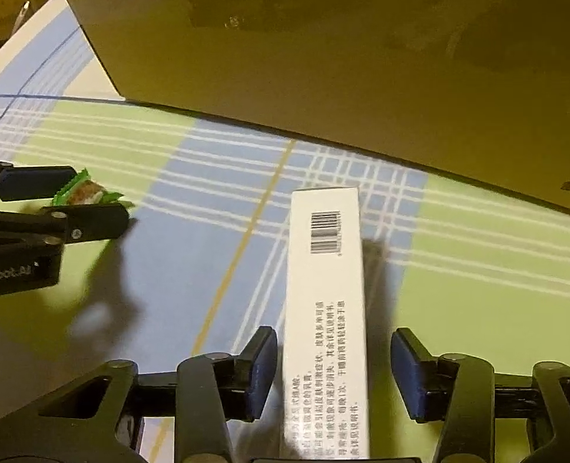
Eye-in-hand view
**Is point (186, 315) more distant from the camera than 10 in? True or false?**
false

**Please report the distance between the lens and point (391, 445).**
I'd say 14.5 cm.

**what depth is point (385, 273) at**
I'd say 18.5 cm.

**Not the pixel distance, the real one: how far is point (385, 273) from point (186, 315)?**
The distance is about 9.0 cm.

